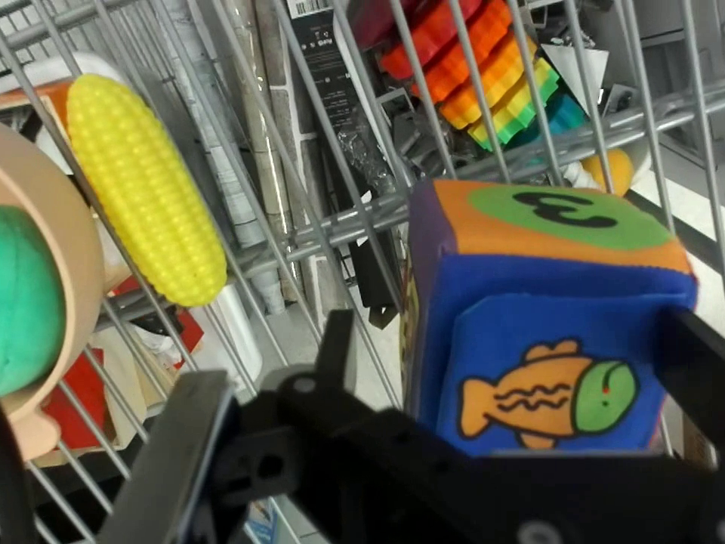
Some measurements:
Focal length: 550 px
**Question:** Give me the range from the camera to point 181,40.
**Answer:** Roughly 710 mm from the viewpoint.

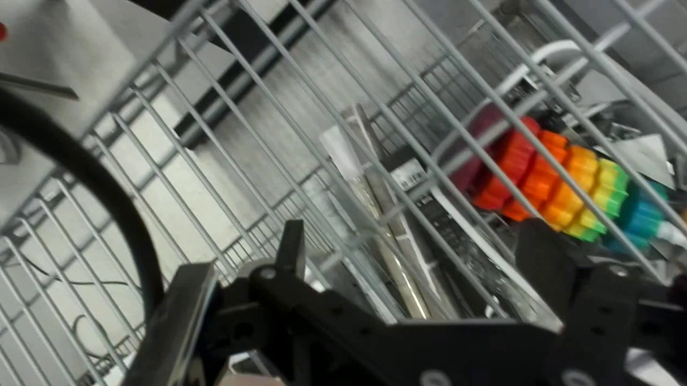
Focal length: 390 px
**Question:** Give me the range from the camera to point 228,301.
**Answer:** Roughly 111 mm from the viewpoint.

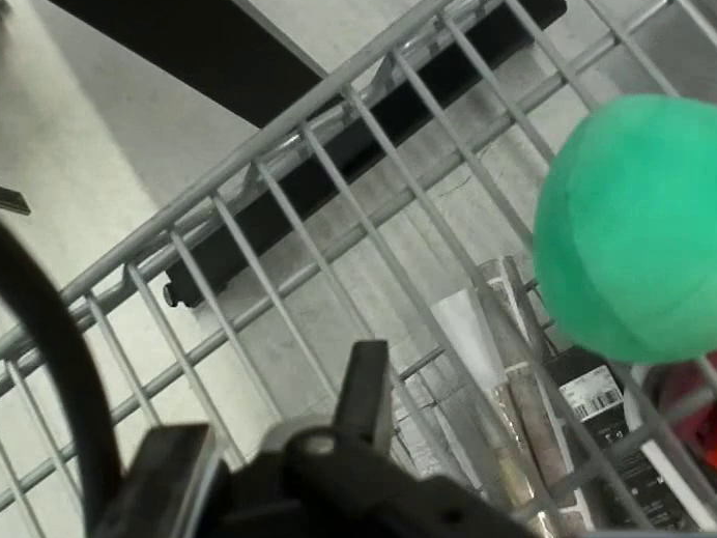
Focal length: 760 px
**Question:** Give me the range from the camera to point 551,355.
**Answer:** Roughly 758 mm from the viewpoint.

